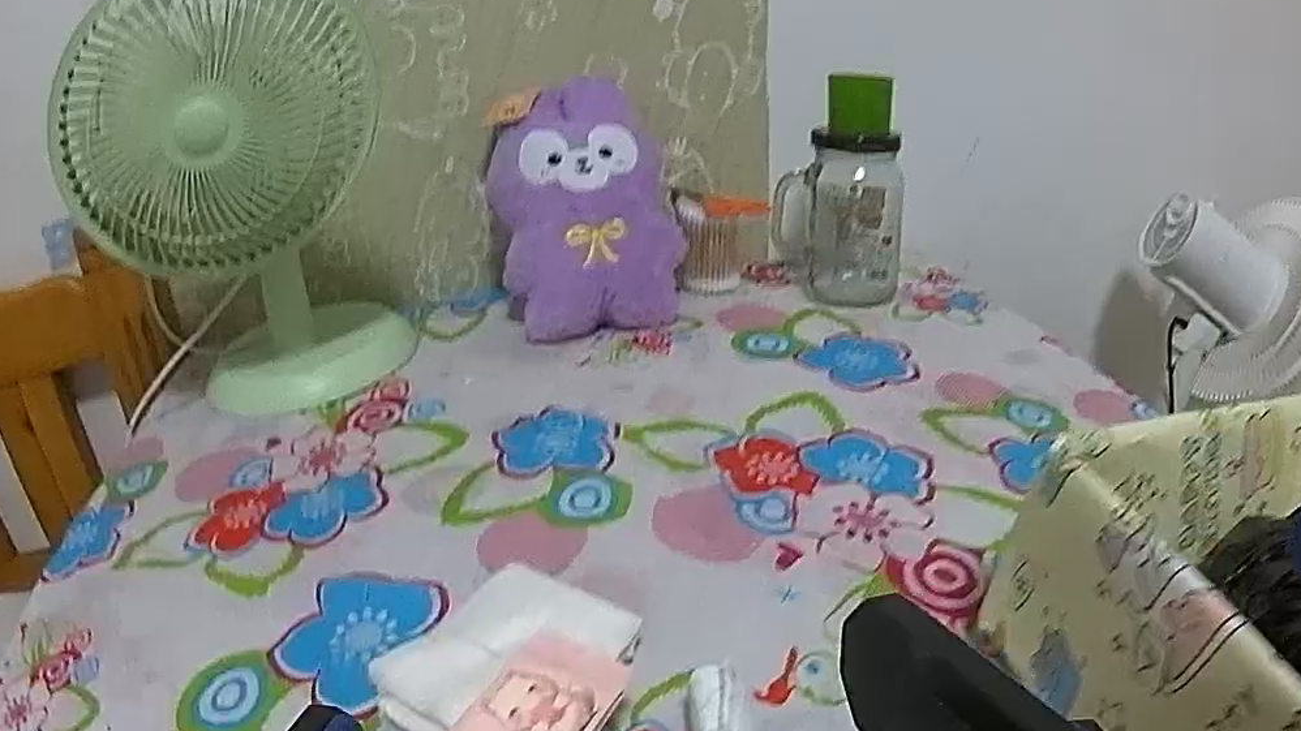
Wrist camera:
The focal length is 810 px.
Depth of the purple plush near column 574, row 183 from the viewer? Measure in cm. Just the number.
55.8
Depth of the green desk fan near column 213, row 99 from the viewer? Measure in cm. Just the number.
35.1
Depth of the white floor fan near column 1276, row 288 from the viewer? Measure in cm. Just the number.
67.2
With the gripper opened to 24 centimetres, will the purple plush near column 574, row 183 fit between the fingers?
yes
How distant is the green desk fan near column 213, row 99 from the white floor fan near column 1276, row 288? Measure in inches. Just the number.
37.1
